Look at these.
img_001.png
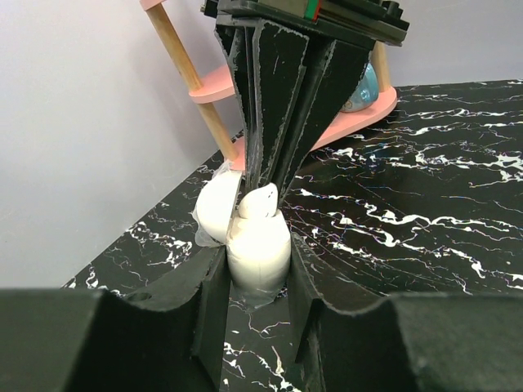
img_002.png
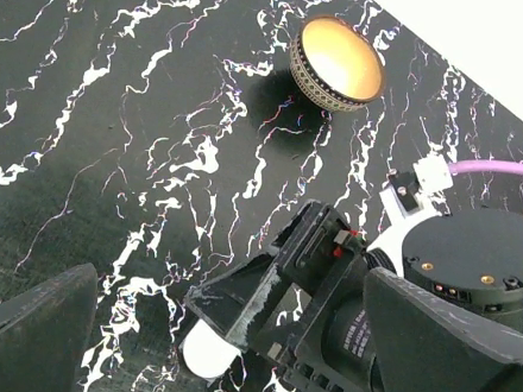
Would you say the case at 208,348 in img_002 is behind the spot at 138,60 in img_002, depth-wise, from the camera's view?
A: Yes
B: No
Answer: B
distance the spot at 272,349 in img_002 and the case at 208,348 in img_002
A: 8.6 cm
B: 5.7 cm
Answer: A
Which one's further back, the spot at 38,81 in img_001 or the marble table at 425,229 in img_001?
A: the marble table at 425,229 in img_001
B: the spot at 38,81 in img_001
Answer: B
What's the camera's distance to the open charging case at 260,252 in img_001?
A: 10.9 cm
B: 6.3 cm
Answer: A
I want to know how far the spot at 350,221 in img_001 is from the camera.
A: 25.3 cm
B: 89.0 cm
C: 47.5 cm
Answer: C
